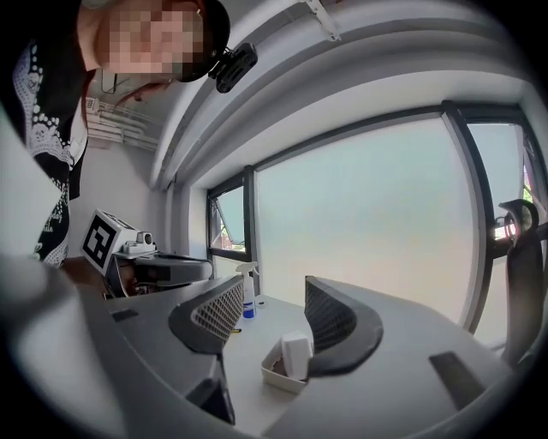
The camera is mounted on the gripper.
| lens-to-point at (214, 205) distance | 5.7 ft |
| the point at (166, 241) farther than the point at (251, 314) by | 3.9 ft |
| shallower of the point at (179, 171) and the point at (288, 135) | The point at (288, 135) |
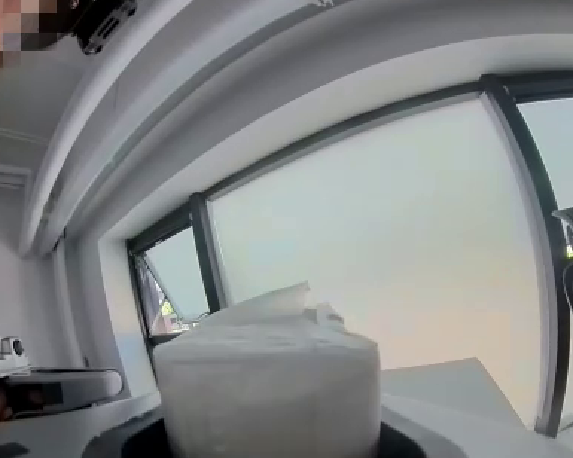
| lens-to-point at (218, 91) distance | 3.0 ft |
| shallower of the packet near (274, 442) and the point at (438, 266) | The packet near (274, 442) |
